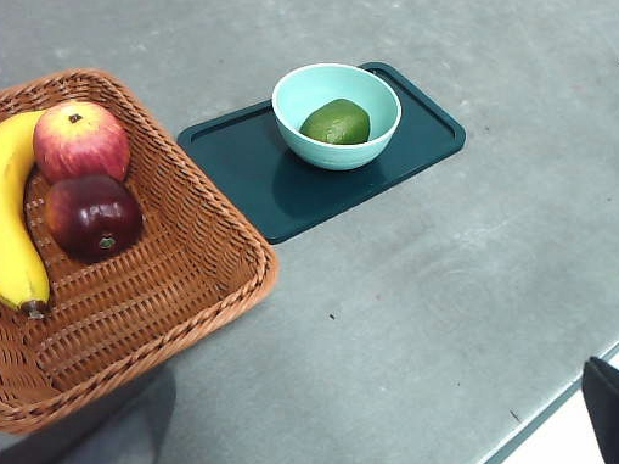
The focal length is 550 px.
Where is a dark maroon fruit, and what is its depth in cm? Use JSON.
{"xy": [94, 217], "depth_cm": 40.0}
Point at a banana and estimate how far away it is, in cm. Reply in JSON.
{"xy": [10, 219], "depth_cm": 40.5}
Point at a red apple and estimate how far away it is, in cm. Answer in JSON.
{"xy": [82, 138], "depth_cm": 42.5}
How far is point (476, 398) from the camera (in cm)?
41.6
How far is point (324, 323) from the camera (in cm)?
43.8
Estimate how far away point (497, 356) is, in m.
0.441
